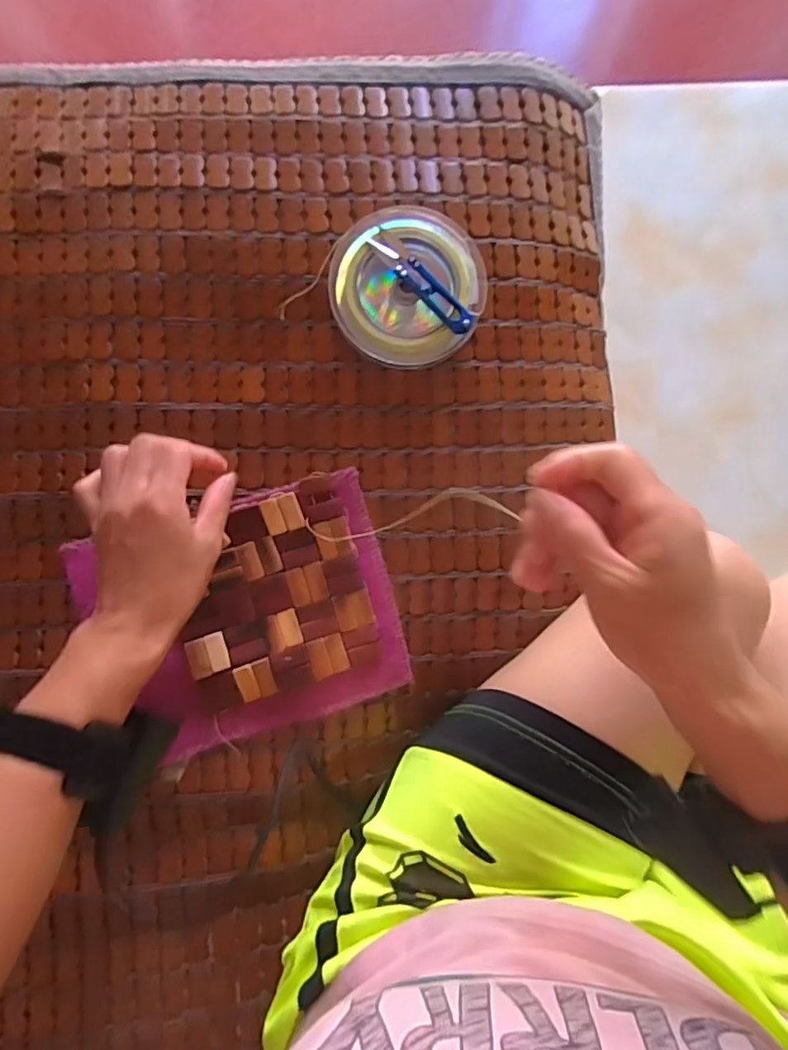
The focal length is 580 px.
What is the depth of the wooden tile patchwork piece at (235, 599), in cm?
43.6
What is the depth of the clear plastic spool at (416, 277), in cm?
43.8
